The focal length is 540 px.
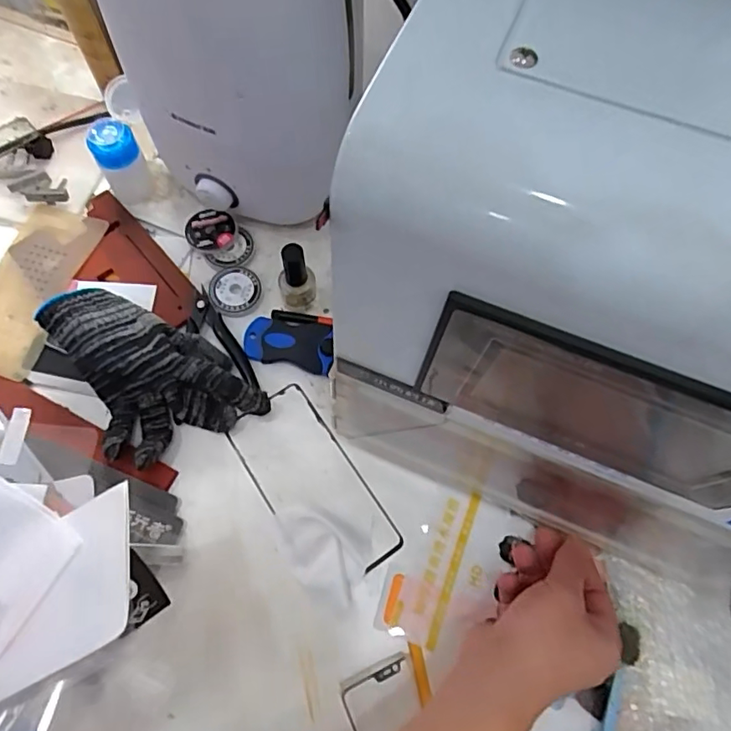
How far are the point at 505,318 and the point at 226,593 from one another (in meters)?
0.331

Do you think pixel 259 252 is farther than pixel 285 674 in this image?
Yes

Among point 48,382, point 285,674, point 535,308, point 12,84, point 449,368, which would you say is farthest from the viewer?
point 12,84

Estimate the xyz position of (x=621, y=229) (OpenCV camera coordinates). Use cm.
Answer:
(6.9, -3.7, 14.6)

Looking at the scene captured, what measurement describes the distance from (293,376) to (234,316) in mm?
80

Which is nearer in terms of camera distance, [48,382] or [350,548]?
[350,548]

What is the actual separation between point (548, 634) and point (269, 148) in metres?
0.462

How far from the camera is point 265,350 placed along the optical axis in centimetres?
47.3

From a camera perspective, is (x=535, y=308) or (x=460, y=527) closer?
(x=535, y=308)

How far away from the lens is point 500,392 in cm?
22.9

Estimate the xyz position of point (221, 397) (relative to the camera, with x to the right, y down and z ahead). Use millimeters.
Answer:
(-116, 25, 436)

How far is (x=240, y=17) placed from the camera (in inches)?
14.36

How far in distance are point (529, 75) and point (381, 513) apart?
340 mm

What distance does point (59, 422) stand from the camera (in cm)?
43.9

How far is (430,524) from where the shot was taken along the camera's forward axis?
0.431 meters

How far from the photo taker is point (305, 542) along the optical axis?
1.370 feet

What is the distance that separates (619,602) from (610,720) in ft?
0.244

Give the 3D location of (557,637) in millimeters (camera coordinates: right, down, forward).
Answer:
(111, 157, 325)

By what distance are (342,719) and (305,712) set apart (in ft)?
0.084

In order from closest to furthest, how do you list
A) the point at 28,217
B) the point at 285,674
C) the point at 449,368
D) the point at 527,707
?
1. the point at 449,368
2. the point at 527,707
3. the point at 285,674
4. the point at 28,217

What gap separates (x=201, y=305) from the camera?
478 millimetres

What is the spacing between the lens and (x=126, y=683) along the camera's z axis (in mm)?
379

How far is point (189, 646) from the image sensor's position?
39.6 cm
